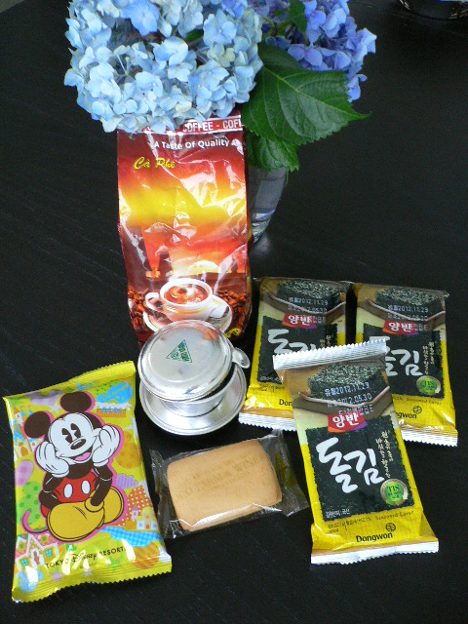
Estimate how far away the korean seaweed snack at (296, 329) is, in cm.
57.4
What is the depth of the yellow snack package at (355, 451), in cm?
49.6
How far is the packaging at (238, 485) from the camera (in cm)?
50.1
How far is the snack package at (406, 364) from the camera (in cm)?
56.9
